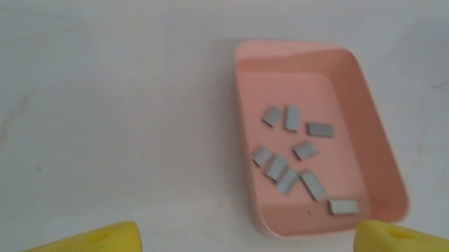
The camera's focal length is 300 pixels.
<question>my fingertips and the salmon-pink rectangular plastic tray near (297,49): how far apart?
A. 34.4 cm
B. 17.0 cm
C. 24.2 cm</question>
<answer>C</answer>
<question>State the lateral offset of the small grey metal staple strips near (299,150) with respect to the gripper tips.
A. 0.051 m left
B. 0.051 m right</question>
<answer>B</answer>
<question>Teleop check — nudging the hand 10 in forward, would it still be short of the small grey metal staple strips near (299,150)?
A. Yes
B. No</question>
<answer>B</answer>
